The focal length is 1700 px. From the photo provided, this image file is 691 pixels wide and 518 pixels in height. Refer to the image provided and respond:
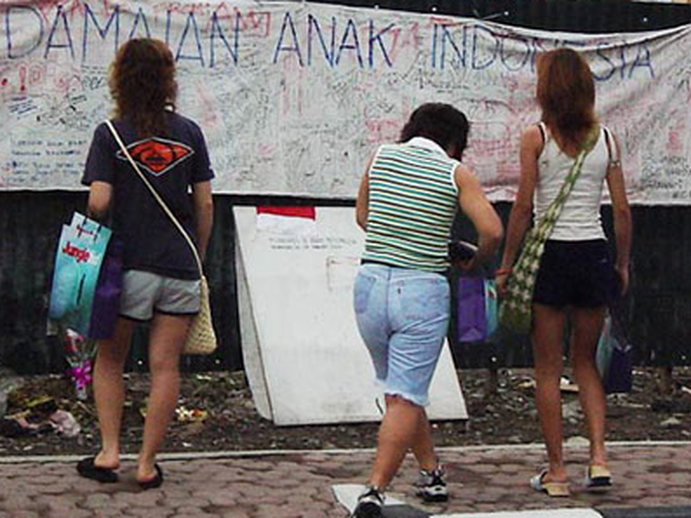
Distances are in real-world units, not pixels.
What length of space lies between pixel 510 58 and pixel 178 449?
9.85 feet

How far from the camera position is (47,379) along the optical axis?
29.9ft

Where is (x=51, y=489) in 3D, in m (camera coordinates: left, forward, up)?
(1.19, 6.90, -0.93)

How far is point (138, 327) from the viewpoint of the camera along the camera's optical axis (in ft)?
30.5

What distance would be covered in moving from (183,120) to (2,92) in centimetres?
206

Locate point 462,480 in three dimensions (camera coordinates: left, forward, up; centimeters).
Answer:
(-50, 733, -95)

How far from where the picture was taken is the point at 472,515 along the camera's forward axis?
21.0ft

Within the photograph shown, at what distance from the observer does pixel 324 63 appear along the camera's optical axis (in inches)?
363

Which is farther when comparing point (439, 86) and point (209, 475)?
point (439, 86)

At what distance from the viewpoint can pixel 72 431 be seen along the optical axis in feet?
27.1

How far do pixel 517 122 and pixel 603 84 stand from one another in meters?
0.57

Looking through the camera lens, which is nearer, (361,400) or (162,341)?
(162,341)

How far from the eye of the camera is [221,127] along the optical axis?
912 centimetres

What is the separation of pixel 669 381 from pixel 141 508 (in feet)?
13.8

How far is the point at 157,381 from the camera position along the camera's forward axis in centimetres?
705

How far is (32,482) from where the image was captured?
7028 mm

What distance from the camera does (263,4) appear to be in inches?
359

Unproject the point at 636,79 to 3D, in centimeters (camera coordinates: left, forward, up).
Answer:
(-167, 973, 103)

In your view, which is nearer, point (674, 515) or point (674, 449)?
point (674, 515)

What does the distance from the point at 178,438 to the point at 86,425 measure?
0.50 m

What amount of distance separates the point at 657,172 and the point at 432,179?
11.9ft
